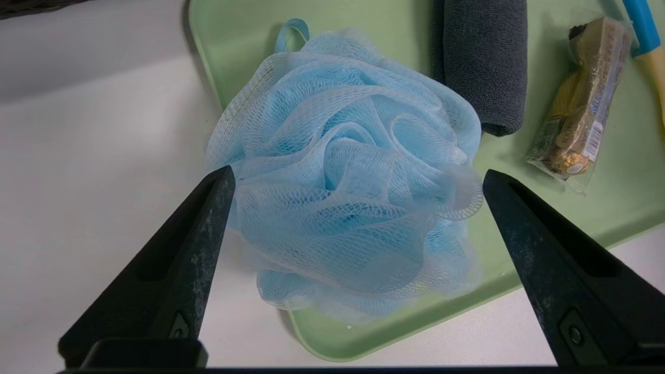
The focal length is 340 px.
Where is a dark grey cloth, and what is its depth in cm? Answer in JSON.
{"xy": [479, 57], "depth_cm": 20.8}
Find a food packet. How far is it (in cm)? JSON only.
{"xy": [564, 149], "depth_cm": 23.0}
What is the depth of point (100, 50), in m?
0.211
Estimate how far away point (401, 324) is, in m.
0.237
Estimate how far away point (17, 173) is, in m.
0.202
